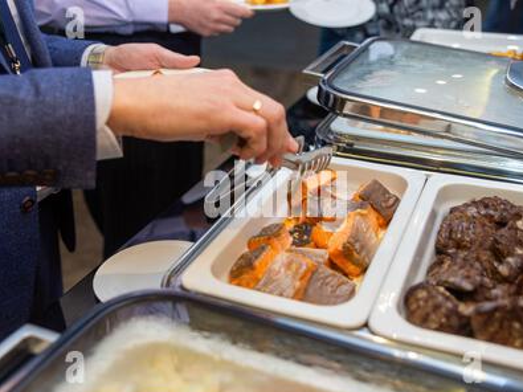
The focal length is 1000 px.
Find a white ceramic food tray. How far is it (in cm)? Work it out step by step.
Pixel: (244, 229)
Endpoints: (191, 290), (413, 208)
Size in pixels = √((413 - 191)² + (290 - 208)²) = 237 px
Physical size ≈ 26.8 cm
Depth = focal length × physical size / size in pixels = 1000 × 26.8 / 237 = 113.1 cm
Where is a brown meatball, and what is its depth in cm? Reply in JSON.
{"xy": [515, 325], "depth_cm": 101.4}
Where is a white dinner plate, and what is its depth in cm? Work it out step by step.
Pixel: (137, 268)
Endpoints: (94, 290), (191, 243)
Size in pixels = √((191 - 94)² + (290 - 243)²) = 108 px
Physical size ≈ 12.5 cm
Depth = focal length × physical size / size in pixels = 1000 × 12.5 / 108 = 115.7 cm
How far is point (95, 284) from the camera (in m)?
1.12
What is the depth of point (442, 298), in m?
1.04
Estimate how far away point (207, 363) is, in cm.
94.4
